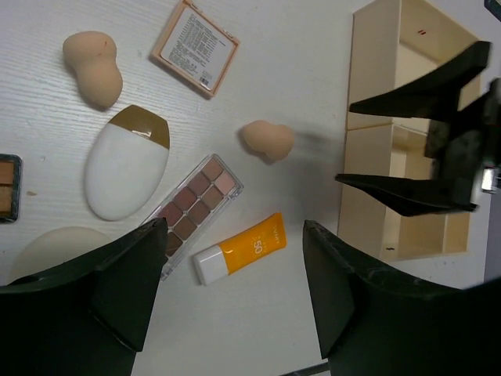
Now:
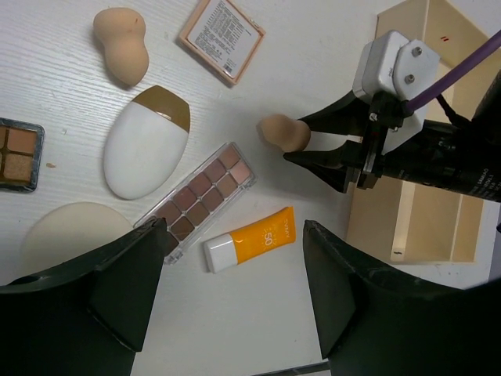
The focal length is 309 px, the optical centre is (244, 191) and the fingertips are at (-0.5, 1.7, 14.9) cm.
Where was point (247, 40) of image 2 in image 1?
[222, 51]
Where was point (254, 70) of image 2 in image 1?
[232, 79]
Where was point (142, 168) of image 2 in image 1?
[124, 189]
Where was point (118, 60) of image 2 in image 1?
[91, 83]
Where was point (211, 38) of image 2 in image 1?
[185, 53]
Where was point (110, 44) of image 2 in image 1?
[82, 68]
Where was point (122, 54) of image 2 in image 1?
[94, 77]
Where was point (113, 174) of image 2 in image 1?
[96, 196]
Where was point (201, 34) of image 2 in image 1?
[174, 50]
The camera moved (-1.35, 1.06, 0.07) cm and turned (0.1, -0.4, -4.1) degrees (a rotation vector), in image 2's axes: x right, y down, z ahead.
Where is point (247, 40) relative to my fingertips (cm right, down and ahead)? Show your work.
Match in image 1: (222, 51)
Lens distortion: small
Corrected for the turn = (222, 51) rotated by (-0.1, 0.4, 4.1) degrees = (234, 51)
Parallax in x = 234 − 247 = -13 px
Pixels from centre = 234 − 244 = -10 px
Depth = (focal length × move right − pixels from centre × move ahead) / parallax = (309 × (-1.35) − (-10) × 0.07) / (-13) = (-417.15 − (-0.7)) / (-13) = -416.45 / (-13) = 32.0 cm
Right of the camera ≈ 0.3 cm
Down from the camera ≈ -15.8 cm
From the fingertips = (right, down, depth) − fingertips = (0.3, -15.8, 32.0) − (-0.5, 1.7, 14.9) = (0.8, -17.5, 17.1) cm
Between the fingers? no
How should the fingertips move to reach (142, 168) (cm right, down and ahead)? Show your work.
Match in image 1: (124, 189)
Lens distortion: small
Corrected for the turn = (124, 189) rotated by (-0.1, 0.4, 4.1) degrees = (127, 181)
Parallax in x = 127 − 142 = -15 px
Pixels from centre = 127 − 244 = -117 px
Depth = (focal length × move right − pixels from centre × move ahead) / parallax = (309 × (-1.35) − (-117) × 0.07) / (-15) = (-417.15 − (-8.19)) / (-15) = -408.96 / (-15) = 27.3 cm
Right of the camera = (x − centre x) × depth / focal length = (142 − 244) × 27.3 / 309 = -9.0 cm
Down from the camera = (y − centre y) × depth / focal length = (168 − 191) × 27.3 / 309 = -2.0 cm
From the fingertips = (right, down, depth) − fingertips = (-9.0, -2.0, 27.3) − (-0.5, 1.7, 14.9) = (-8.5, -3.7, 12.4) cm
Between the fingers? no
